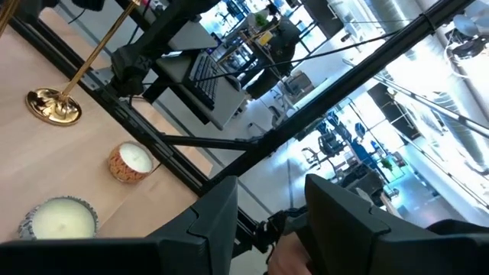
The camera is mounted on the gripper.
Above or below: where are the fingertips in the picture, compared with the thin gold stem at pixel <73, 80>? In the picture, the fingertips are below the thin gold stem at pixel <73, 80>.
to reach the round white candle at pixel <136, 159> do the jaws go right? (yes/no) No.
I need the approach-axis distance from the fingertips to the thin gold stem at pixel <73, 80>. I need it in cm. About 25.6 centimeters, forward only.
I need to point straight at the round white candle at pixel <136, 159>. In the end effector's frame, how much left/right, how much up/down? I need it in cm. It's 17.7 centimeters left and 9.9 centimeters down in the gripper's frame.
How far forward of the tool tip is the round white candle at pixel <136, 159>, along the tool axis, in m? Looks like 0.243 meters.
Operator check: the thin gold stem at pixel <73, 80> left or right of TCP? Left, as far as I can tell.
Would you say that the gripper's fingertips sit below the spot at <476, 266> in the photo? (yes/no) No.
